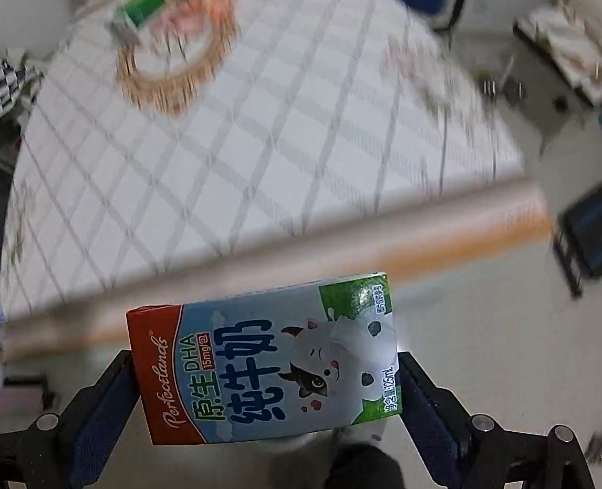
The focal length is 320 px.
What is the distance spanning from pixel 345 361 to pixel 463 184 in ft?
0.809

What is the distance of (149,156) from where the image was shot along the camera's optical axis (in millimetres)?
332

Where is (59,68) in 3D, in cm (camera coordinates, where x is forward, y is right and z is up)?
(47.1, -49.7, 39.6)

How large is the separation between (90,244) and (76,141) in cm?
18.7

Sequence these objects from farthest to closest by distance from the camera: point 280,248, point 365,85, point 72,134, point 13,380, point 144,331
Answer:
point 13,380 → point 72,134 → point 365,85 → point 280,248 → point 144,331

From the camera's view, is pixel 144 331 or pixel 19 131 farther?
pixel 19 131

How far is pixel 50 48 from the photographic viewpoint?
0.771 meters

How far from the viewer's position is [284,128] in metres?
0.317

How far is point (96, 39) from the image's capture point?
0.478m

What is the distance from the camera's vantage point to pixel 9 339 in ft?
0.910

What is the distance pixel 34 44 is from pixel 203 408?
1.391 metres

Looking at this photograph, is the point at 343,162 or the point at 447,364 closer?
the point at 343,162

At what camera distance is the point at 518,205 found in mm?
261

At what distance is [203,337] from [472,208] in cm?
26.3

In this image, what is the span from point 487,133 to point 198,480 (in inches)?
44.63

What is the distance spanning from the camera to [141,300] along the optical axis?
0.902 feet

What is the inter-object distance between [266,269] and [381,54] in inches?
11.60

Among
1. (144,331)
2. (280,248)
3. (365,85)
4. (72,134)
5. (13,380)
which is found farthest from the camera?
(13,380)

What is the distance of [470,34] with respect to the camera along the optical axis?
124.1 centimetres

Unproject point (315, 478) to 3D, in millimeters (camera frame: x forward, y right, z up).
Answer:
(776, 63, -686)

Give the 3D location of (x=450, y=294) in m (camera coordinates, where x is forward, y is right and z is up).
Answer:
(0.930, 0.474, -0.149)

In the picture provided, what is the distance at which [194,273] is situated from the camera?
0.277 meters

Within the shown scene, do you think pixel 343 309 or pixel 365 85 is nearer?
pixel 343 309
